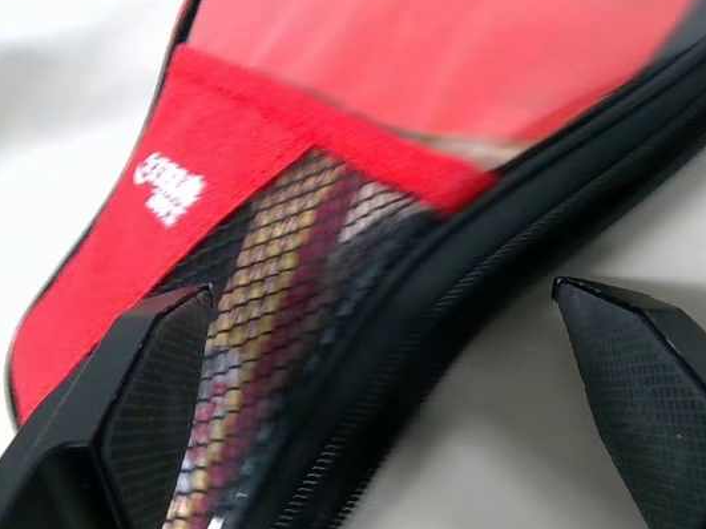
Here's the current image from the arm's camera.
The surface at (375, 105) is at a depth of 4.9 inches.
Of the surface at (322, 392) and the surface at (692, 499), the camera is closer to the surface at (692, 499).
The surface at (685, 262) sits 4.0 inches from the camera.
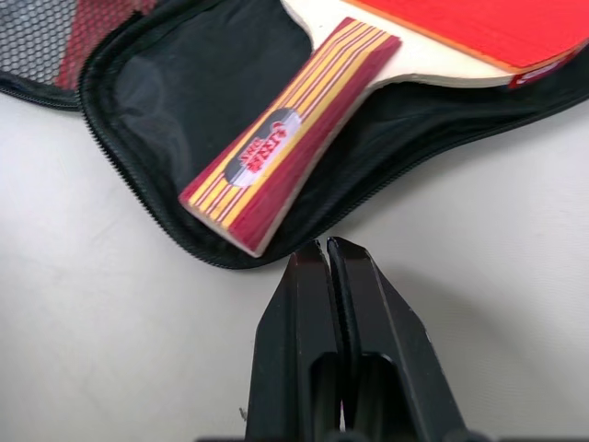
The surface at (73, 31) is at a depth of 6.9 inches.
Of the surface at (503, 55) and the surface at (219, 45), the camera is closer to the surface at (503, 55).
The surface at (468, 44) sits 5.1 inches from the camera.
